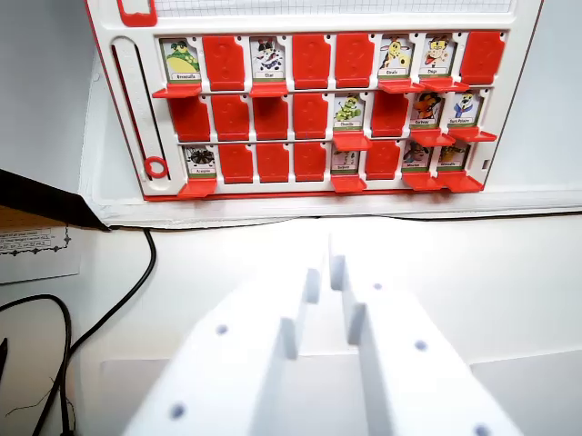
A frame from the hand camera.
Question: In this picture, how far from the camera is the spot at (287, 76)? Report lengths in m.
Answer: I'd estimate 0.238 metres.

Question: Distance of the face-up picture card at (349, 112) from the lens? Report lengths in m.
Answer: Around 0.260 metres.

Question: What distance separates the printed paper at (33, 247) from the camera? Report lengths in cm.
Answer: Depth: 29.2 centimetres.

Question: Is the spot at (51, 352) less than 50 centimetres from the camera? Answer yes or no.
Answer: Yes

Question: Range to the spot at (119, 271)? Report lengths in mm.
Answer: Depth: 290 millimetres.

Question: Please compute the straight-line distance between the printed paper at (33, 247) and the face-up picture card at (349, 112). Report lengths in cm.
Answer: It's about 31.2 centimetres.

